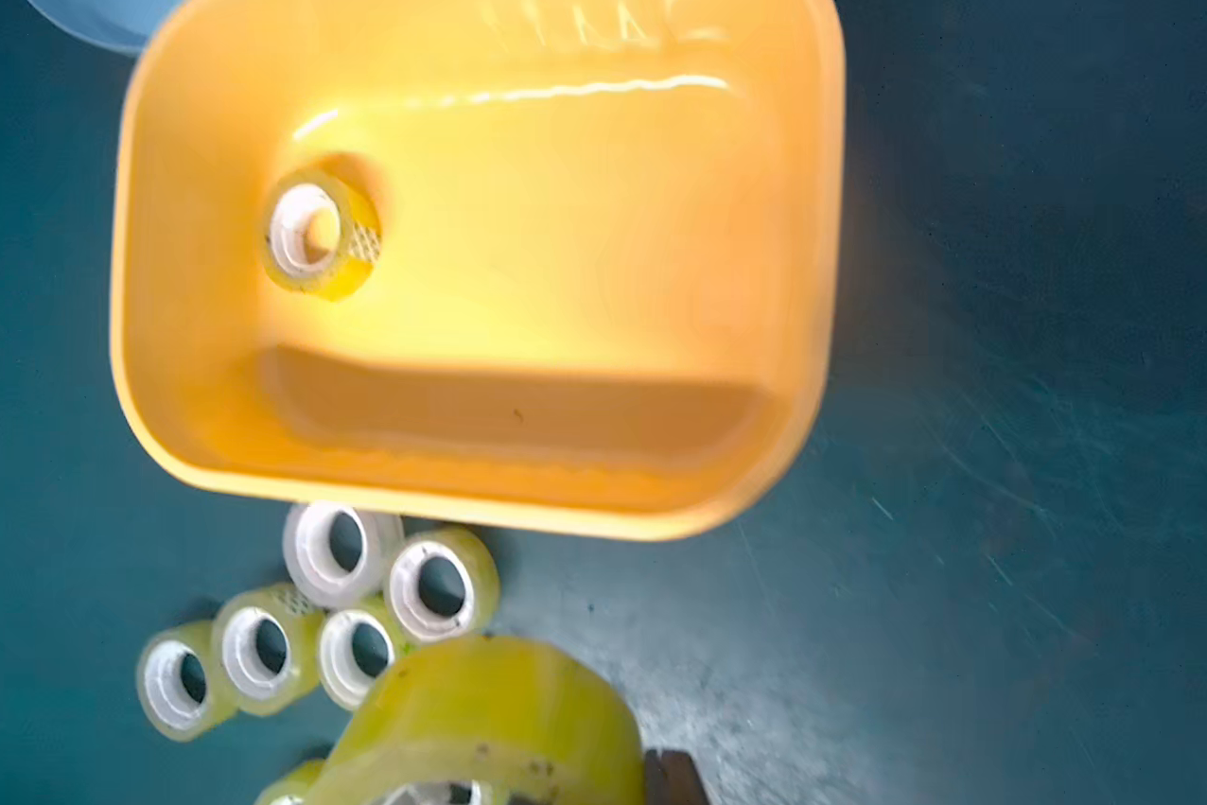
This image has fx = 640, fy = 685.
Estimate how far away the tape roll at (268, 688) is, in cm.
25.7
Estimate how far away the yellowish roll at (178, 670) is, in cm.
26.9
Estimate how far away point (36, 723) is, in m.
0.329
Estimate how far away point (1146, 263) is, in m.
0.197
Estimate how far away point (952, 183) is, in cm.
21.2
